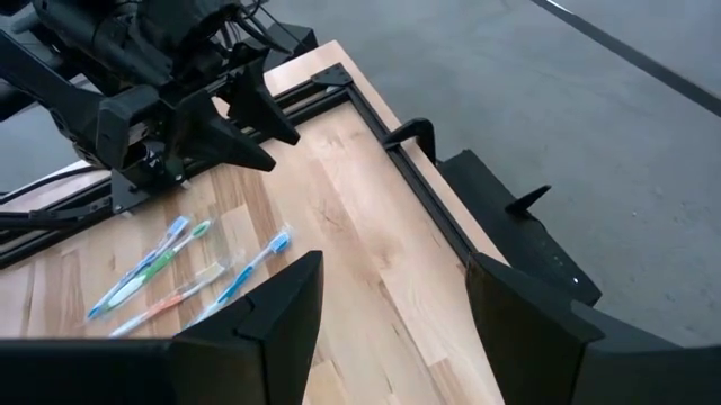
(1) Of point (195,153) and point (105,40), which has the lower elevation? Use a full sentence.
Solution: Of point (195,153) and point (105,40), point (195,153) is lower.
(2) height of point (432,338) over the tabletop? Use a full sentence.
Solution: Point (432,338) is 0.0 centimeters above the tabletop.
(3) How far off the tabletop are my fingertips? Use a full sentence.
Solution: The fingertips are 33.0 centimeters off the tabletop.
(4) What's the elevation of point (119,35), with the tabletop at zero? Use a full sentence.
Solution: Relative to the tabletop, the height of point (119,35) is 31.3 centimeters.
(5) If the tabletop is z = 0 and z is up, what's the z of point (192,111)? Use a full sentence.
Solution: Point (192,111) is 27.8 centimeters above the tabletop.
